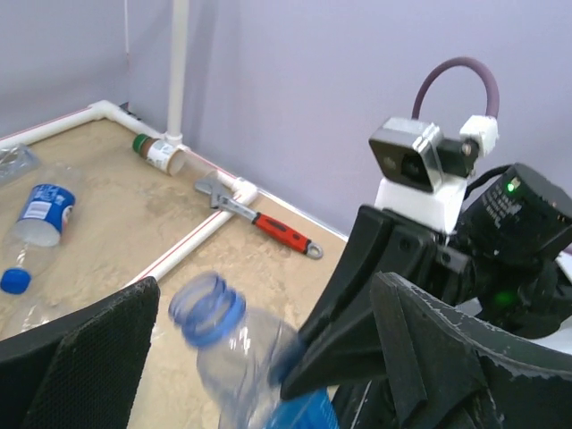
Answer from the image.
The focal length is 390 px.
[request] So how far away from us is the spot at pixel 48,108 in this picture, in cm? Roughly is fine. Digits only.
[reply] 74
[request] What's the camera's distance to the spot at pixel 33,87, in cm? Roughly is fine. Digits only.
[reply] 69
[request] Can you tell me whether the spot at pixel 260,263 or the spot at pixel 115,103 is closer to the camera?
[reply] spot at pixel 260,263
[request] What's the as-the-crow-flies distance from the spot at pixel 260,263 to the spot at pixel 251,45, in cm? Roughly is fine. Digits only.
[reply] 38
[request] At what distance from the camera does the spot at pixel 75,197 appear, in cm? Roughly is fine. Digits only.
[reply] 63
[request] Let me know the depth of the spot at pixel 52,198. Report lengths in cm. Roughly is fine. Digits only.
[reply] 56
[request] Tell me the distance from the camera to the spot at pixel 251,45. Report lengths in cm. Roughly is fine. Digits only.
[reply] 69
